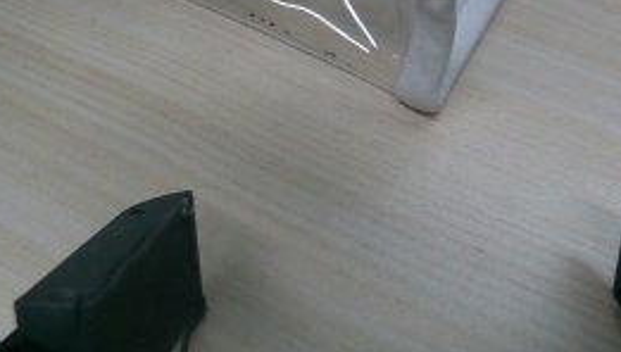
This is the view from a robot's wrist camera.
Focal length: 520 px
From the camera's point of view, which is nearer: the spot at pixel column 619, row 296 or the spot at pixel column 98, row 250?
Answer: The spot at pixel column 98, row 250.
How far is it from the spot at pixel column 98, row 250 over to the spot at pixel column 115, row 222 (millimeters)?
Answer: 8 mm.
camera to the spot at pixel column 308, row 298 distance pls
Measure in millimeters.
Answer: 103 mm.
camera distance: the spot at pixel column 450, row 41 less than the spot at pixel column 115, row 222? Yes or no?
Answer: No.
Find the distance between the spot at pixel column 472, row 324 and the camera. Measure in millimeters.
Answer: 97 mm.
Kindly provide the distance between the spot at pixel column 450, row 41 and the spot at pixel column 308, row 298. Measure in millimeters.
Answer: 74 mm.
